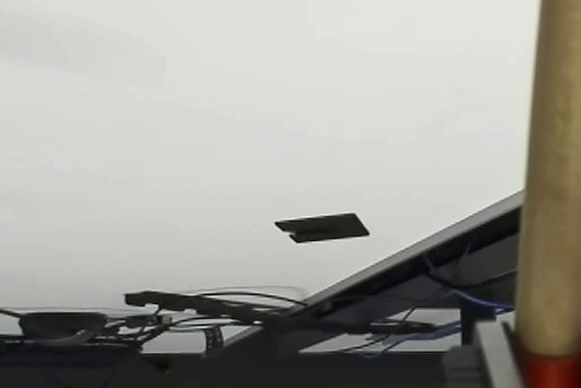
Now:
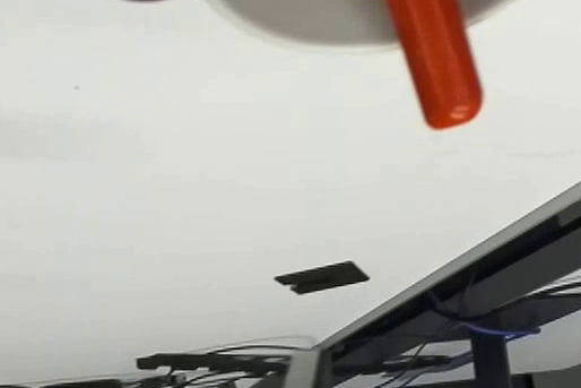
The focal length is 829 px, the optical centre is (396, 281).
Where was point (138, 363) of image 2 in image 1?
[126, 299]
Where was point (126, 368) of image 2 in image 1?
[112, 302]
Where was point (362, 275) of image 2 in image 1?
[362, 229]
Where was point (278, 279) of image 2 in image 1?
[278, 225]
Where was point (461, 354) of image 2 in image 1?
[448, 324]
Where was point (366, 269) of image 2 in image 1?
[367, 224]
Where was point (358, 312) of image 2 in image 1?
[353, 269]
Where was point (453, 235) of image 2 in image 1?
[459, 198]
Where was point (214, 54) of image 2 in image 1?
out of view
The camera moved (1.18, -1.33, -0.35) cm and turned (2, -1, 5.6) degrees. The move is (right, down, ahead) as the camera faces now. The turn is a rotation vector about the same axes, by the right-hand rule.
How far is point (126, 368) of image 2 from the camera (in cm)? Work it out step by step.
Match in image 1: (112, 302)
Lens distortion: small
Corrected for the turn = (112, 302) rotated by (-2, 1, -5.6) degrees = (132, 358)
Shift in y = 358 - 368 = -10 px
Pixels from centre = 358 - 281 = 77 px
Depth = (focal length × move down - pixels from centre × move ahead) / shift = (829 × (-1.33) - 77 × (-0.35)) / (-10) = (-1102.57 - (-26.95)) / (-10) = -1075.62 / (-10) = 107.6 cm
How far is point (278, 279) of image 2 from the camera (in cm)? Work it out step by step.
Match in image 1: (278, 225)
Lens distortion: small
Corrected for the turn = (278, 225) rotated by (-2, 1, -5.6) degrees = (289, 265)
Shift in y = 265 - 279 = -14 px
Pixels from centre = 265 - 281 = -16 px
Depth = (focal length × move down - pixels from centre × move ahead) / shift = (829 × (-1.33) - (-16) × (-0.35)) / (-14) = (-1102.57 - 5.6) / (-14) = -1108.17 / (-14) = 79.2 cm
